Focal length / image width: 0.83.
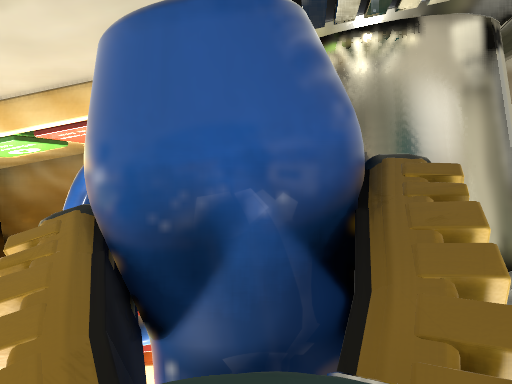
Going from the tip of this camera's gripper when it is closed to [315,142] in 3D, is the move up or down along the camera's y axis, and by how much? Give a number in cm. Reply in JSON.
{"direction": "up", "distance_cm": 2.5}

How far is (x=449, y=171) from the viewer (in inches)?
3.97

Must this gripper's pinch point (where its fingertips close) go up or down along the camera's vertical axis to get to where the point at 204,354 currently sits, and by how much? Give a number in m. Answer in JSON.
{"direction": "down", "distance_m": 0.022}

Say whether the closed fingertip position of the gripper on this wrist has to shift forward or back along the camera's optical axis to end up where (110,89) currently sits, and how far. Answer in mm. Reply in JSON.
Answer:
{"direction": "back", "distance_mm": 24}

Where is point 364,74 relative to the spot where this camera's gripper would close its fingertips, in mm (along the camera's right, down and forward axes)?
(56, -70, 86)

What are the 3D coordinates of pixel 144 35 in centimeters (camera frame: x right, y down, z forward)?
(-2.4, -3.3, 9.0)

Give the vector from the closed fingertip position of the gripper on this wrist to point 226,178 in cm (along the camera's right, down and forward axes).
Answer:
(-0.1, -1.7, -3.4)

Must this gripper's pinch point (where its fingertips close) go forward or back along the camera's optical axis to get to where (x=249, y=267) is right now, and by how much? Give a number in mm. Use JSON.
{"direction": "back", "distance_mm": 29}

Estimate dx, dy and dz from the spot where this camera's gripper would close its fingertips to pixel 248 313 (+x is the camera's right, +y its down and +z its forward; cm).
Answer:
(0.3, 1.1, -2.6)

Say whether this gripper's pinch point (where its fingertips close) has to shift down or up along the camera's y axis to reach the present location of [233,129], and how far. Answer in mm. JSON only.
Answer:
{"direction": "up", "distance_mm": 27}

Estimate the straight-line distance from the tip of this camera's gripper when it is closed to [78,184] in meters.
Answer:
0.060

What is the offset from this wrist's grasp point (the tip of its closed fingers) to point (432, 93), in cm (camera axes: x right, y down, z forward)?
(8.8, -6.1, 8.6)

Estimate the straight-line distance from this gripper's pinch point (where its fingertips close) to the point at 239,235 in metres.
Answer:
0.032

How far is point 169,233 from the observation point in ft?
0.287

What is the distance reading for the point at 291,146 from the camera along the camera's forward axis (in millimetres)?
86

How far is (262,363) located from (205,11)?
77mm

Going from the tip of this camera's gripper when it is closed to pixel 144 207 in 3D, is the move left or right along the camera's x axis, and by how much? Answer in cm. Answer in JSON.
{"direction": "left", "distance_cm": 1.8}

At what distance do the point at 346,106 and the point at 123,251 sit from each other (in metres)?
0.062

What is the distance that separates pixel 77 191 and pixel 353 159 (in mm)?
91

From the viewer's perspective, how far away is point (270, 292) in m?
0.091
